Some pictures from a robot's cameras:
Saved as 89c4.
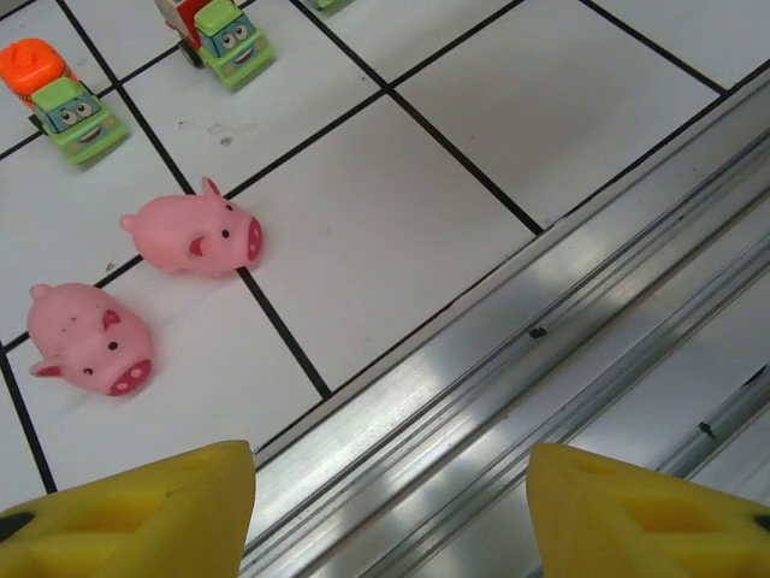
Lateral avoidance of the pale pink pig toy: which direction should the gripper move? right
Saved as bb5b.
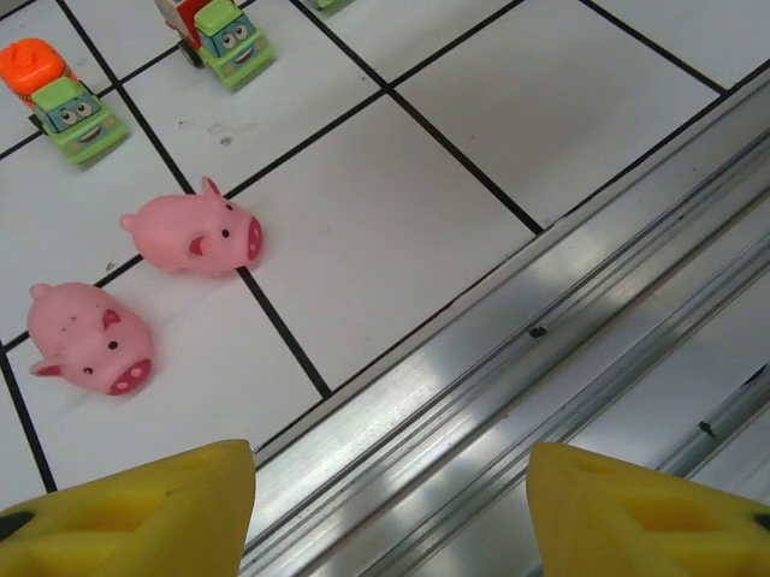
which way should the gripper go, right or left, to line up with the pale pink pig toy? left
